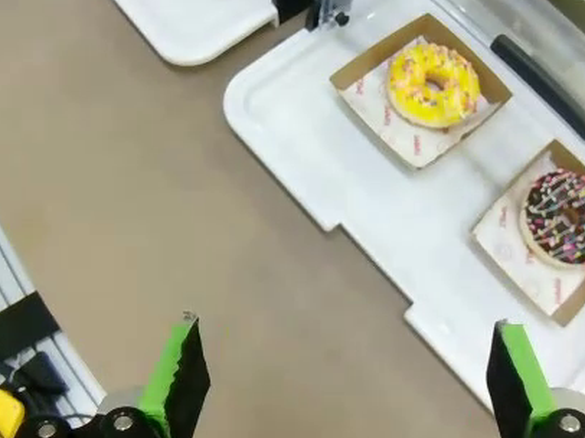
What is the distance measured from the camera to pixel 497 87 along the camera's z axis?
19.57 inches

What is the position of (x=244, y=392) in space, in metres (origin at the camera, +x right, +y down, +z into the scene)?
(-0.044, 0.155, 0.448)

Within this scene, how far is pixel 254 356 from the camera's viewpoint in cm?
45.7

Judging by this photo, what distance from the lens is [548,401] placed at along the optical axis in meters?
0.099

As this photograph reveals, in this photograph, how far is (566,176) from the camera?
45.7 cm

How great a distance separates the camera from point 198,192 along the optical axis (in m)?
0.499

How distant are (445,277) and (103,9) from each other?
0.487 m

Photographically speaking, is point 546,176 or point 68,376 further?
point 68,376

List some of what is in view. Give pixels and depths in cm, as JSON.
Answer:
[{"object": "yellow donut", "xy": [432, 84], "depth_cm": 50.9}]

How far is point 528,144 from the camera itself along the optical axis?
505mm

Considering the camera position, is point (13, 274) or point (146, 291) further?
point (13, 274)

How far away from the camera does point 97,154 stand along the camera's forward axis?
1.678ft

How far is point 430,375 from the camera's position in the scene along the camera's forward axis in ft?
1.475

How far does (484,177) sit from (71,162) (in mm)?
422

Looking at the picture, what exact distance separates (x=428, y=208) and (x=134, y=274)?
0.285 m

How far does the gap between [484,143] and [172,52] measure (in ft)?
1.104

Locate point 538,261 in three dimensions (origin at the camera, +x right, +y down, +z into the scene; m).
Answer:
(0.238, 0.044, 0.470)

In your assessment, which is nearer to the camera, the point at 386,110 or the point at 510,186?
the point at 510,186
